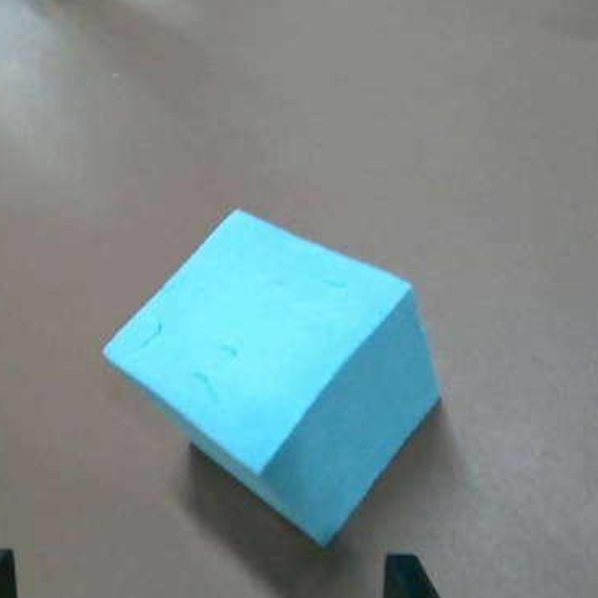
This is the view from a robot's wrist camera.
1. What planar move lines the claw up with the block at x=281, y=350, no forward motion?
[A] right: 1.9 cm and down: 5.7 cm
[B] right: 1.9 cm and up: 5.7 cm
B
